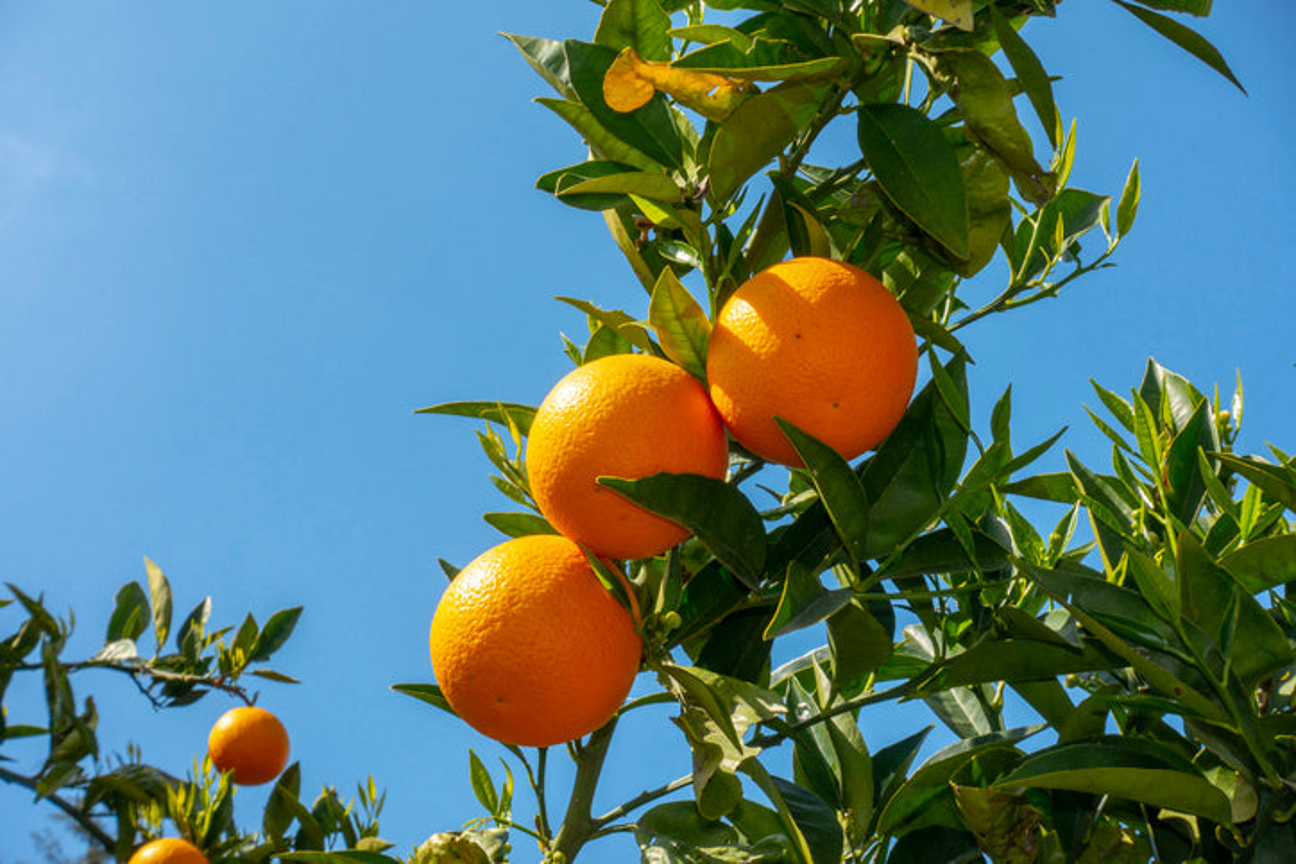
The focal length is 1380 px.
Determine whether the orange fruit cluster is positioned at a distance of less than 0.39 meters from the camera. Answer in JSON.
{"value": false}
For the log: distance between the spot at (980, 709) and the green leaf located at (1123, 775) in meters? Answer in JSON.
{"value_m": 0.209}
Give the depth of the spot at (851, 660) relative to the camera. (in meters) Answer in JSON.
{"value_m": 0.529}
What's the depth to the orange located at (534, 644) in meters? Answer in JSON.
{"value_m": 0.500}
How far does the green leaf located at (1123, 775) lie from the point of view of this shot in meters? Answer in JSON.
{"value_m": 0.475}
